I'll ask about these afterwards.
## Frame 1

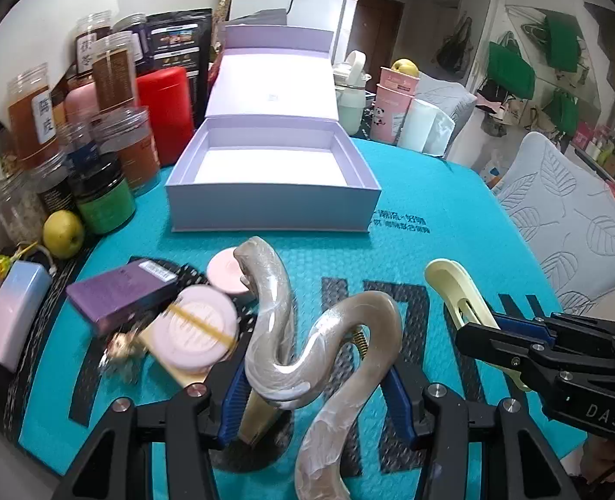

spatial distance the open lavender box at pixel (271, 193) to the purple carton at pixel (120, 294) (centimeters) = 16.4
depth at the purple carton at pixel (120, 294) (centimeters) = 15.7
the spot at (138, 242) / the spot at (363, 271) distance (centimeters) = 24.2
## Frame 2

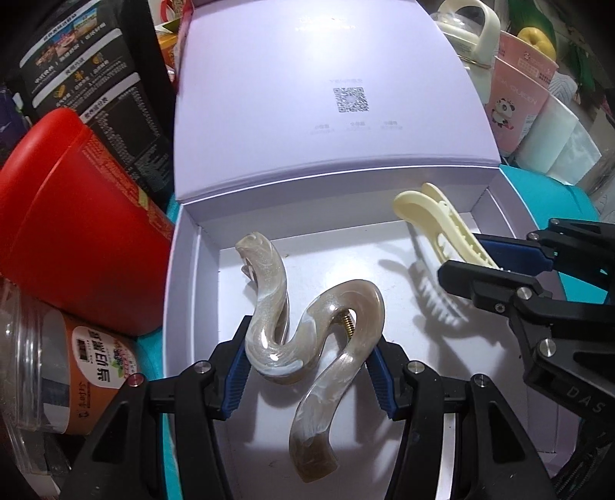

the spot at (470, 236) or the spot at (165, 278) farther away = spot at (165, 278)
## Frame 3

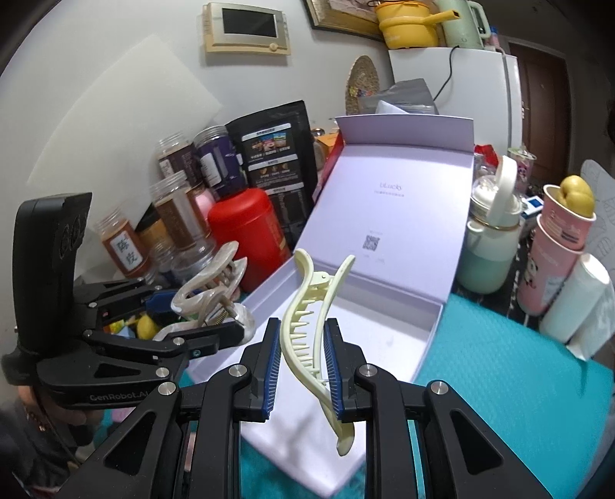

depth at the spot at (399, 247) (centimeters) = 26.7
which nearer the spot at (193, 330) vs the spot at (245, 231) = spot at (193, 330)
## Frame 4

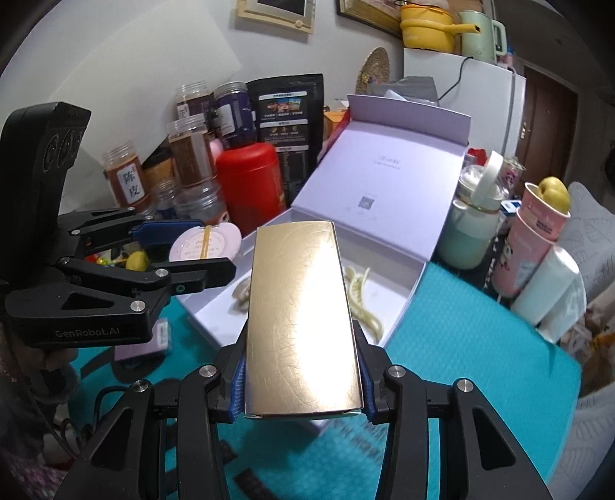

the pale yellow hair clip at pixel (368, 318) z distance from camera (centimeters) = 25.9
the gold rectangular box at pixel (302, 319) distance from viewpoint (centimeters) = 9.3
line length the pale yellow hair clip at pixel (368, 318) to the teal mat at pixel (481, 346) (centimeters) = 15.8
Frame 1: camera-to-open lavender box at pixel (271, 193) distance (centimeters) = 25.3
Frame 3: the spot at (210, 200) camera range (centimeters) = 36.0
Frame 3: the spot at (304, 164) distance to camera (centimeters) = 36.3
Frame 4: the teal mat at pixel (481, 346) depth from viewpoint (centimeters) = 22.1
